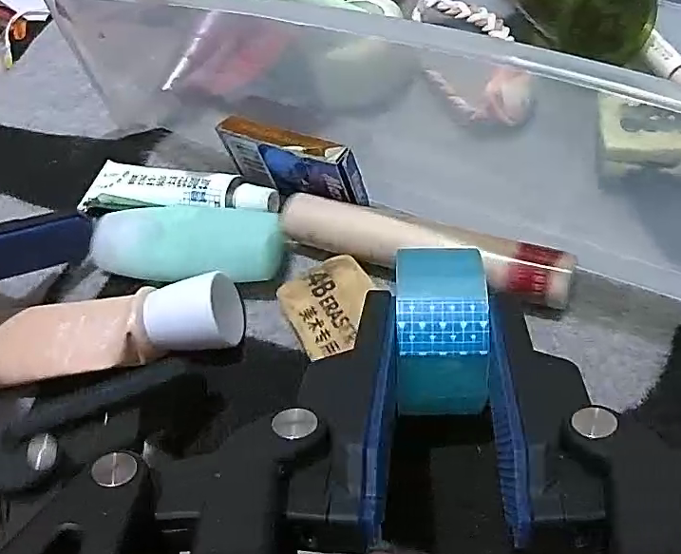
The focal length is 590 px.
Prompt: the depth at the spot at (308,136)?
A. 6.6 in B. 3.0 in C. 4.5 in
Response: A. 6.6 in

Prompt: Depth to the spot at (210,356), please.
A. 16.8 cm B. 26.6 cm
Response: A. 16.8 cm

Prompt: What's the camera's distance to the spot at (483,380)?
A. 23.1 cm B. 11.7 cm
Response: B. 11.7 cm

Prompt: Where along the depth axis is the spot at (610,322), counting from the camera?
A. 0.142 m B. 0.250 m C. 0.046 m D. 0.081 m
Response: A. 0.142 m

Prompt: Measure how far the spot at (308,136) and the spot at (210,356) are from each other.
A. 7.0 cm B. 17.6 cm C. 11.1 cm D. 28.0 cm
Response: A. 7.0 cm

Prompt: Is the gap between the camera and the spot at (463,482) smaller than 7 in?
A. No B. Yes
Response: B. Yes

